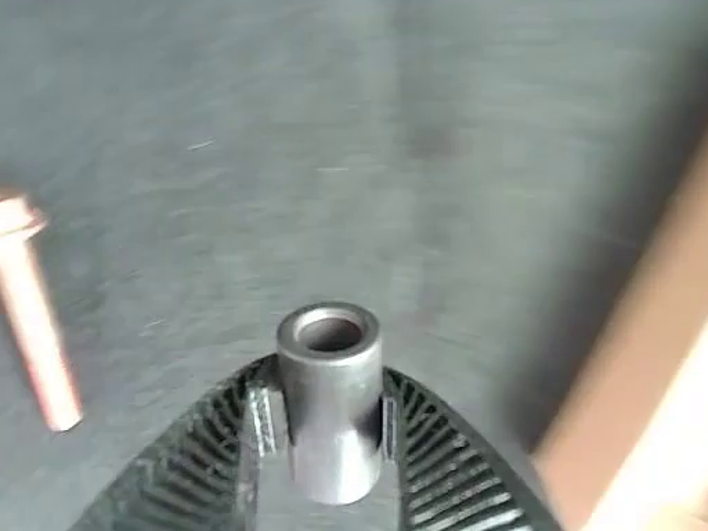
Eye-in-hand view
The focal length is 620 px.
Please verify whether the lens is less than 7 centimeters from the copper bolt seen at (x=18, y=304). (yes/no) Answer: No.
Please verify whether the lens is less than 5 centimeters from the dark grey sleeve seen at (x=328, y=437). (yes/no) Answer: No.
Please verify whether the lens is less than 30 centimeters from the spot at (x=42, y=231). (yes/no) Answer: Yes.
Please verify whether the lens is less than 10 centimeters from the spot at (x=548, y=89). (yes/no) Answer: No.
Please verify whether the lens is less than 40 centimeters from the spot at (x=469, y=244). (yes/no) Answer: Yes.
Please verify whether the lens is less than 13 centimeters from the spot at (x=396, y=307). (yes/no) Answer: No.
Please report the distance between the lens and the spot at (x=313, y=457). Report lengths in cm. Answer: 12.2 centimeters.
